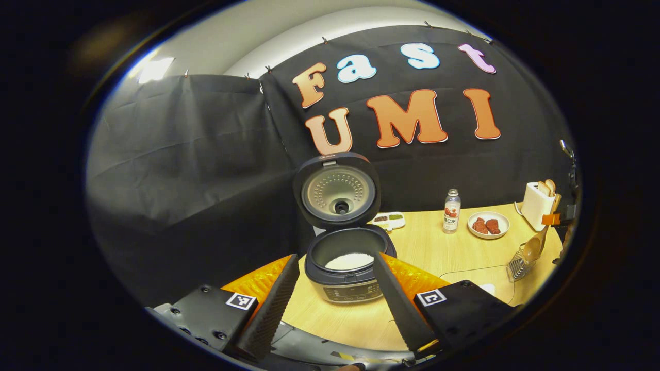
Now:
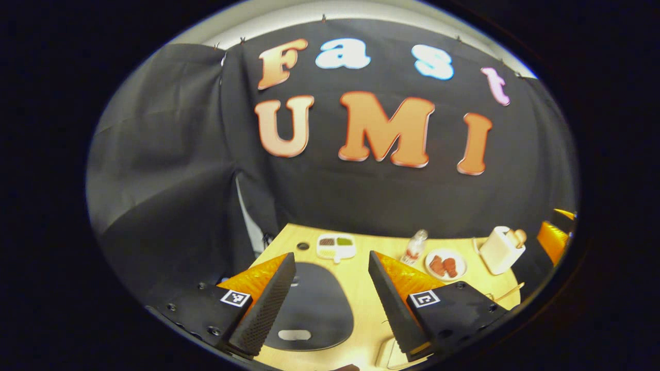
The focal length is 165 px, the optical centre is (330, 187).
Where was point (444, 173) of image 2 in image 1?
[466, 142]
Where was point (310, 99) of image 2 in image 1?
[345, 109]
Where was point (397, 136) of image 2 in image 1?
[416, 122]
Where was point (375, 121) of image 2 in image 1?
[396, 115]
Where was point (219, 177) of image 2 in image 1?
[287, 180]
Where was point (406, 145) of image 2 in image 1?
[425, 126]
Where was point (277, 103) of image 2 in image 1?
[322, 117]
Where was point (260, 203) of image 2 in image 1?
hidden
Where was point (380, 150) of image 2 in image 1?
[407, 135]
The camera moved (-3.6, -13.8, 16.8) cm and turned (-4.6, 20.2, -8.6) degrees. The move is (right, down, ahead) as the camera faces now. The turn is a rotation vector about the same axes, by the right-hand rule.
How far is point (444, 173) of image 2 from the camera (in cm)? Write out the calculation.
In image 1: (466, 142)
Lens distortion: too large to triangulate
Depth by eye ≈ 53.4 cm
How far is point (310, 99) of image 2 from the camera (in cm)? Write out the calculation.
In image 1: (345, 109)
Lens distortion: too large to triangulate
Depth by eye ≈ 58.2 cm
